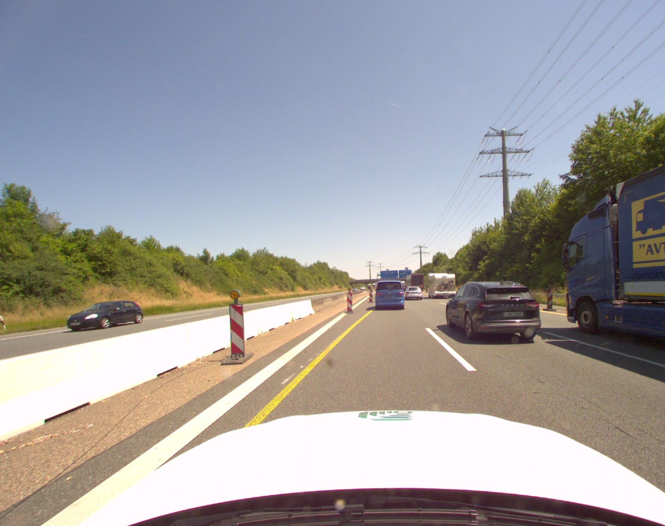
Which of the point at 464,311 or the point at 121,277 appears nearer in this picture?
the point at 464,311

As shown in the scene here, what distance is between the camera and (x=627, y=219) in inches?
311

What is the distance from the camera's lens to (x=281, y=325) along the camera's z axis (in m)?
13.8

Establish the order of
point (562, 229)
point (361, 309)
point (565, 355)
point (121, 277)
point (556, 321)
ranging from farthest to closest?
point (121, 277) → point (562, 229) → point (361, 309) → point (556, 321) → point (565, 355)

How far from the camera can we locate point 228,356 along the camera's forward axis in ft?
24.1

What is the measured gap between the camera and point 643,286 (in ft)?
22.6

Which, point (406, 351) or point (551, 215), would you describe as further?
point (551, 215)

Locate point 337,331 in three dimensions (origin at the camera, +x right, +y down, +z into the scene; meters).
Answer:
(0.25, 2.31, 11.52)

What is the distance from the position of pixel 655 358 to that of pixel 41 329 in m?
29.3

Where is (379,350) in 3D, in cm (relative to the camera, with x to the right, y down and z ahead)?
(114, 203, 773)

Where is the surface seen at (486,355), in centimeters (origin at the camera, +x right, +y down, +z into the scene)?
(327, 192, 662)

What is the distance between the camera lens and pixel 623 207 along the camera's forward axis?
7.93m

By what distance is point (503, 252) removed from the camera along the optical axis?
47.8m

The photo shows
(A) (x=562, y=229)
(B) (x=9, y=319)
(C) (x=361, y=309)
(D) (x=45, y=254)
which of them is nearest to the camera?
(C) (x=361, y=309)

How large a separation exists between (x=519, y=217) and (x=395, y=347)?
4562cm

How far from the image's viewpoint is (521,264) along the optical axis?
136 feet

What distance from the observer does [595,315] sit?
8739mm

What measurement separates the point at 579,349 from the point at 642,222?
333 cm

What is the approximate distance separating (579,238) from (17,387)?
12625 mm

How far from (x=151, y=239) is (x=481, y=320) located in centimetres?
6102

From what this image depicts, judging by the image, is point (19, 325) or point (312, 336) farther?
point (19, 325)

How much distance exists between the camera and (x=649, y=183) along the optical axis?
22.2ft

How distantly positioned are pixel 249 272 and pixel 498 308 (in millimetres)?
73298
